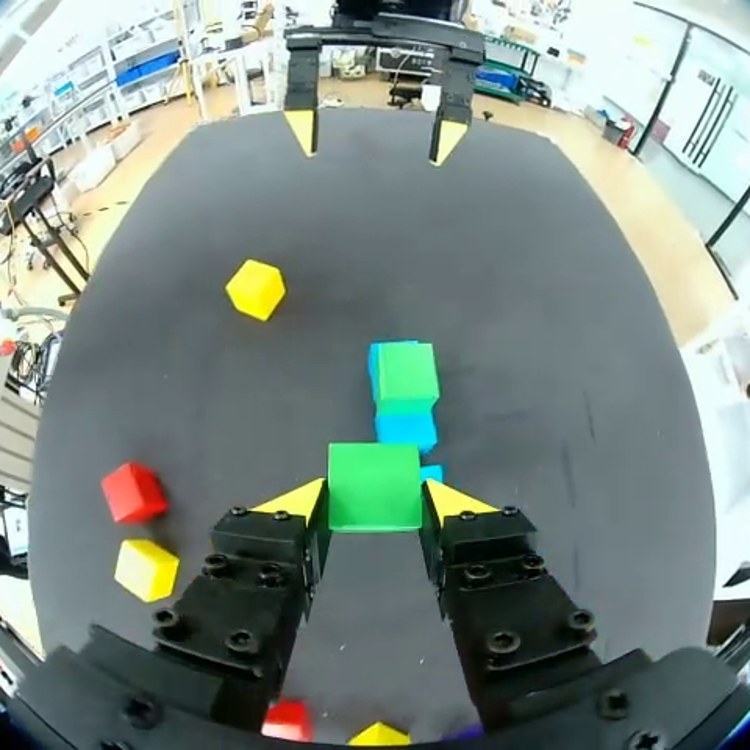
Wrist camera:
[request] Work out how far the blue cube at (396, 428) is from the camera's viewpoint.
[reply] Maybe 18.1 cm.
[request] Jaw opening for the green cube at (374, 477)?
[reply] Around 2.8 cm across.
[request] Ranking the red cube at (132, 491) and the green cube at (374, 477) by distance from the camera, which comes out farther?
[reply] The more distant is the red cube.
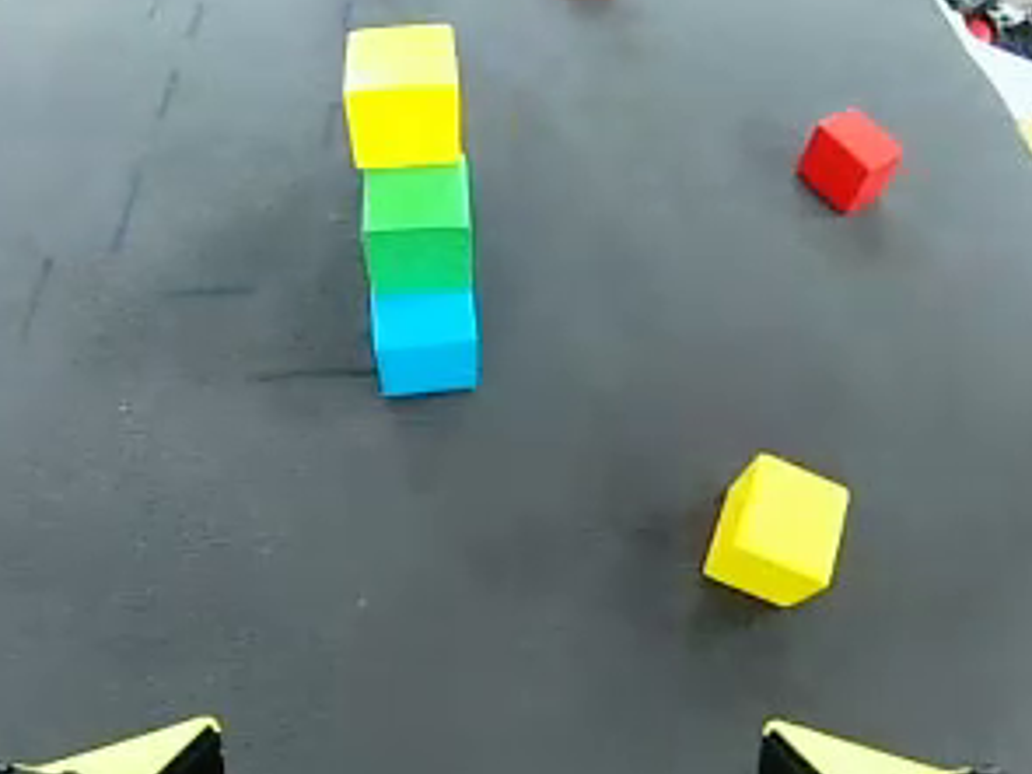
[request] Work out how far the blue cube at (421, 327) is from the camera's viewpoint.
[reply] Maybe 21.3 cm.
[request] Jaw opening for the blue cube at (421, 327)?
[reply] Around 3.0 cm across.
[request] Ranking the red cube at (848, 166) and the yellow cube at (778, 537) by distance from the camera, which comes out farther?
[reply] The more distant is the red cube.
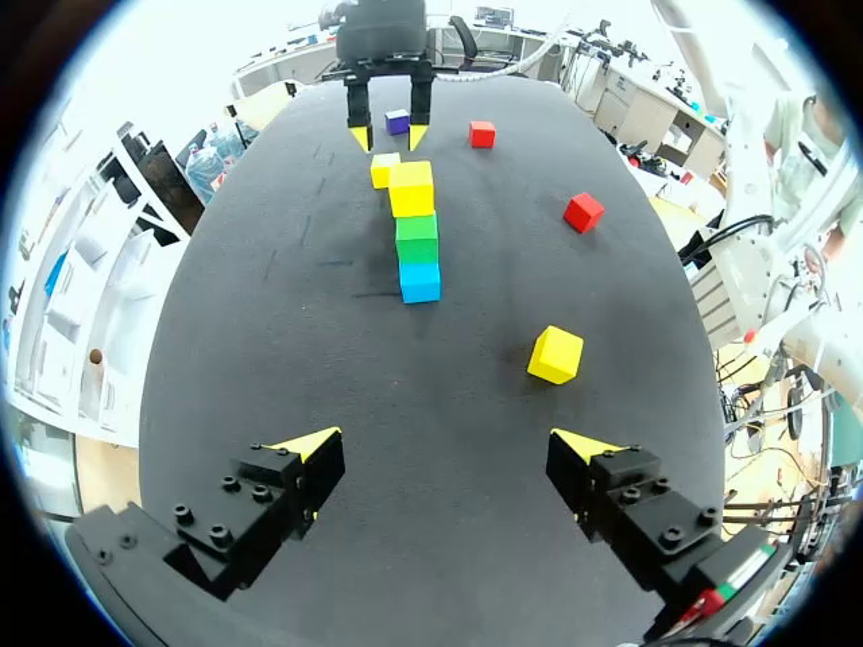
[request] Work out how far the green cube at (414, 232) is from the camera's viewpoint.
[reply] Maybe 19.2 cm.
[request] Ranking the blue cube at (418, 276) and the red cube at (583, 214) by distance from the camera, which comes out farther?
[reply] The more distant is the red cube.
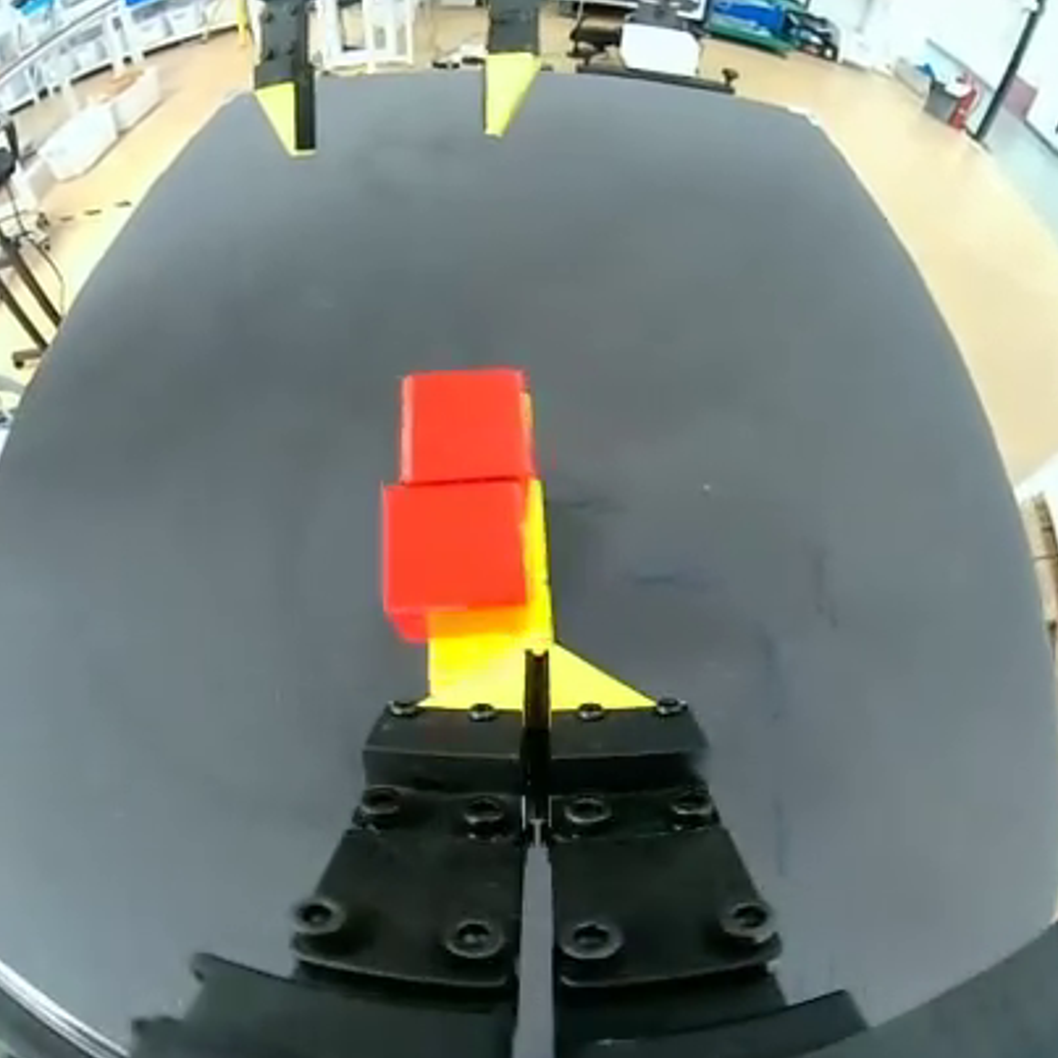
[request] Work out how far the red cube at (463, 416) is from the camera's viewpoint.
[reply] Maybe 13.1 cm.
